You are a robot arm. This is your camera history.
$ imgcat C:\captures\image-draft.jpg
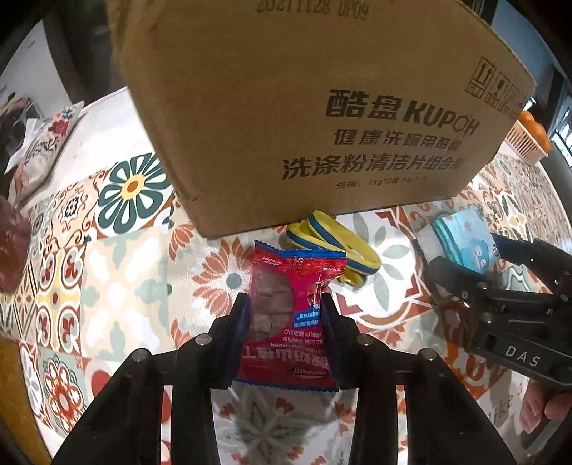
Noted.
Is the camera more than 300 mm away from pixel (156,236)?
No.
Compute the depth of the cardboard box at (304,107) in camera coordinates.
The depth is 66 mm.
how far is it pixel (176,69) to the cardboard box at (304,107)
I'd say 44 mm.
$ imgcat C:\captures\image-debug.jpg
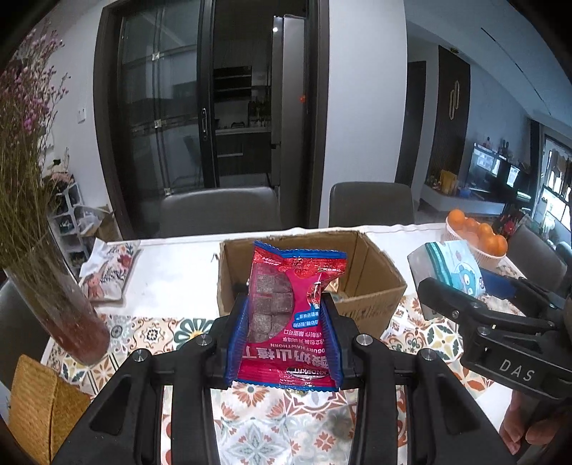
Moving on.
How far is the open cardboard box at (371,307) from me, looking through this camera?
The camera is 244 mm from the open cardboard box at (371,307).
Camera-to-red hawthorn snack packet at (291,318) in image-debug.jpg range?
Depth: 96 mm.
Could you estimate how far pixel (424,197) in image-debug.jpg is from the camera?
Around 2351 mm.
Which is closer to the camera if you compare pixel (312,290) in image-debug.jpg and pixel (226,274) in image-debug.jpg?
Pixel (312,290) in image-debug.jpg, by the look of it.
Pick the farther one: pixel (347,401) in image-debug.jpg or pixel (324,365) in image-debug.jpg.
Probably pixel (347,401) in image-debug.jpg.
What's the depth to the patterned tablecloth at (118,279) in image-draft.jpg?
That's 127 mm.
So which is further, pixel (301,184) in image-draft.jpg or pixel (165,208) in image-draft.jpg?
Looks like pixel (165,208) in image-draft.jpg.
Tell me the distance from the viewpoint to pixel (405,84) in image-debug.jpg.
Roughly 1041 mm from the viewpoint.
